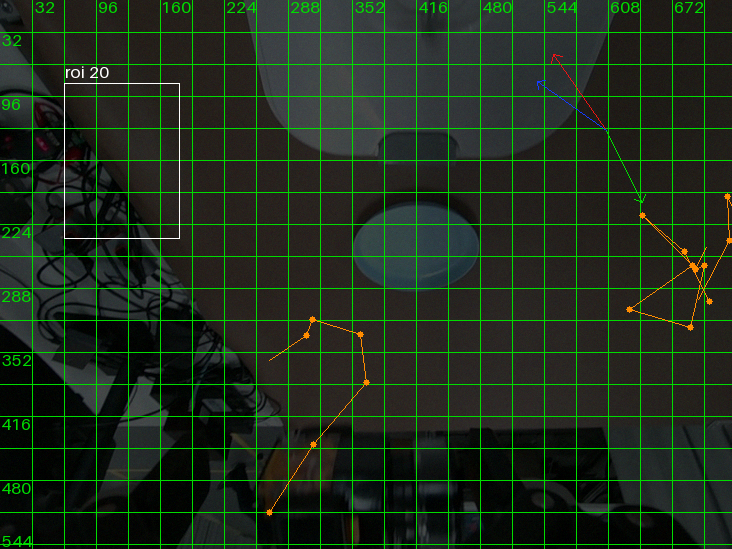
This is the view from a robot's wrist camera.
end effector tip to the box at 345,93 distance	25.6 centimetres
